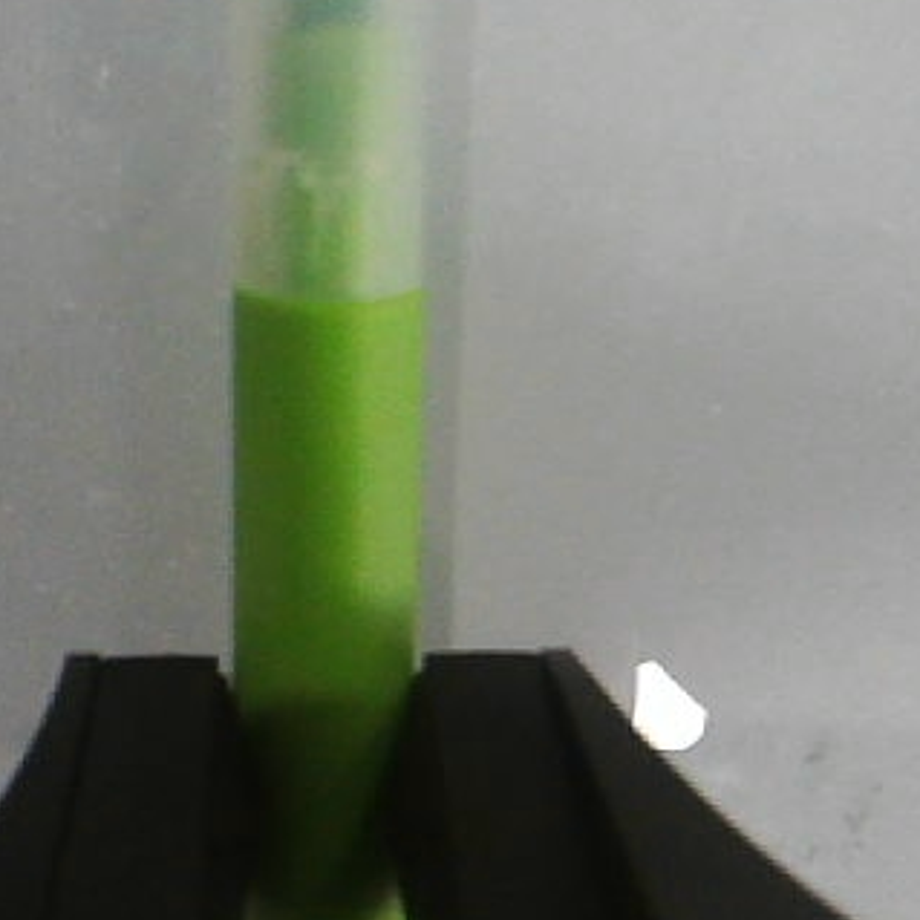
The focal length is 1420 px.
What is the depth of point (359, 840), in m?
0.111
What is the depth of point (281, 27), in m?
0.108
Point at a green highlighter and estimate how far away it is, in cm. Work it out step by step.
Pixel: (327, 286)
Opposite edges: (235, 455), (422, 455)
Span in pixels = 422 - 235 = 187 px
Physical span: about 1.4 cm
Depth = focal length * physical span / span in pixels = 1420 * 1.4 / 187 = 10.6 cm
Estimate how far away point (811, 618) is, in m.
0.126
